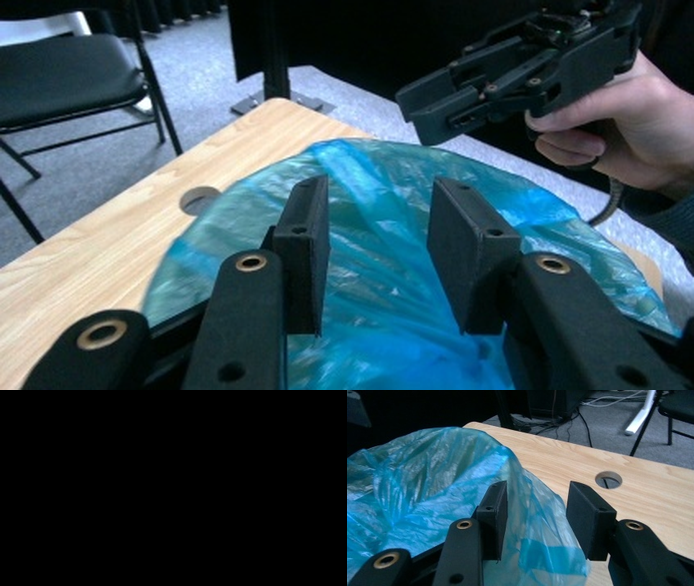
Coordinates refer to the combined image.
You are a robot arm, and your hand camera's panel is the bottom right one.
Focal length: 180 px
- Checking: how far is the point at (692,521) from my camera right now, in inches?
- ~10.6in
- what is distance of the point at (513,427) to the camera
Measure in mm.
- ~1677mm
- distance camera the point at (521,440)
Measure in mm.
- ~520mm
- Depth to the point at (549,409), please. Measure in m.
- ~1.531m
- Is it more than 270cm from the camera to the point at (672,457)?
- nope
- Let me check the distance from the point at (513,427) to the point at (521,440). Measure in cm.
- ~124.1cm
